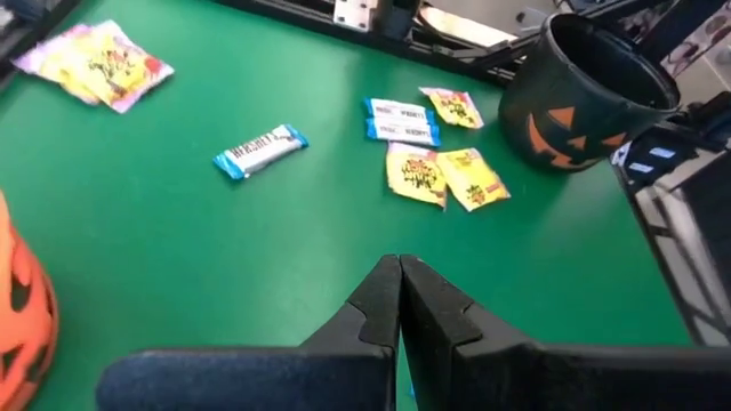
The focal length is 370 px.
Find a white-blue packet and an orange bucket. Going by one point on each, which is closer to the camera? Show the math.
White-blue packet: at (260, 151), depth ≈ 35.8 cm
Orange bucket: at (24, 320), depth ≈ 17.5 cm
Comparison: 17.5 < 35.8
Closer: orange bucket
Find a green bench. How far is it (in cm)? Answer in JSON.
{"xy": [171, 240], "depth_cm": 29.6}
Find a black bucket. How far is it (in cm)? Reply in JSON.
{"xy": [577, 102], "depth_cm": 38.2}
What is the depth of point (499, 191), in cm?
42.8
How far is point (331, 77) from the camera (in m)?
0.465
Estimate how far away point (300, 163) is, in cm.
37.5
